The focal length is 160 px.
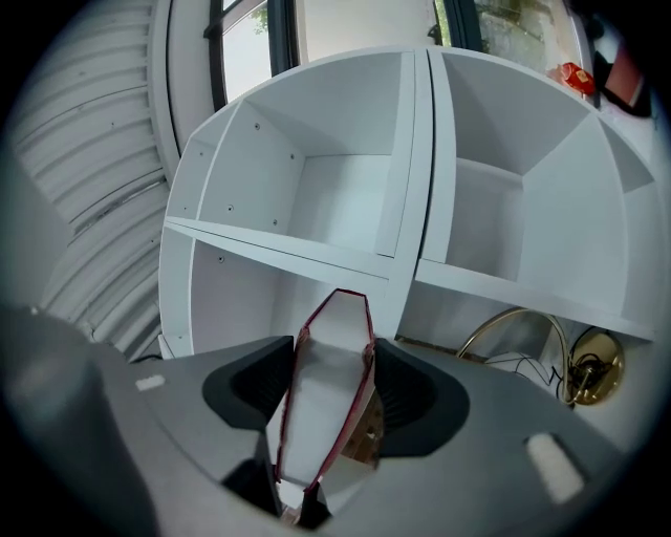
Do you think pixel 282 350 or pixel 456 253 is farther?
pixel 456 253

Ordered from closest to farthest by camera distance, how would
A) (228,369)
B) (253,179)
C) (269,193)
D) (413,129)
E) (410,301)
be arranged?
(228,369), (413,129), (253,179), (269,193), (410,301)

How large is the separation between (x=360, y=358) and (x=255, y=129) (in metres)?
0.417

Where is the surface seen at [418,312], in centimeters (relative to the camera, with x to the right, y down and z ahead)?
(40.6, 23.4, 71.5)

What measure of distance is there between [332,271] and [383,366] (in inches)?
2.94

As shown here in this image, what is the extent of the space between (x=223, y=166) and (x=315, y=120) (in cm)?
20.4

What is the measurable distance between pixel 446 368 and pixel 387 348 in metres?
0.031

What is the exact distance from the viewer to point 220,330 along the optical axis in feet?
0.966

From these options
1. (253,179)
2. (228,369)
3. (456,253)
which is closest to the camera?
(228,369)

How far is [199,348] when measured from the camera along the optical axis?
24.7 cm

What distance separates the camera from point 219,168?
0.724 ft

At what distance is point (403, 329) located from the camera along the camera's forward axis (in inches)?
32.41

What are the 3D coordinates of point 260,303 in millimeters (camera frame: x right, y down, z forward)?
(-205, 105, 398)

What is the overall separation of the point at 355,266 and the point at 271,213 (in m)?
0.332

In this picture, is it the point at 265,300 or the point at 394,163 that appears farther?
the point at 265,300

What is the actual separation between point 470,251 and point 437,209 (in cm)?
44.6

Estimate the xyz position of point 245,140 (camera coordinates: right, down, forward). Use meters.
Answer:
(-0.181, -0.249, 0.242)

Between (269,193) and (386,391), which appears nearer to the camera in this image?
(386,391)

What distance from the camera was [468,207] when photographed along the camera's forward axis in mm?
352

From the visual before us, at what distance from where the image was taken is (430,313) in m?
0.687

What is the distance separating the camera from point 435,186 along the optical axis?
0.093m

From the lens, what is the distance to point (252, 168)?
0.281 meters

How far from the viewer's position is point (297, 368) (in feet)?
0.299
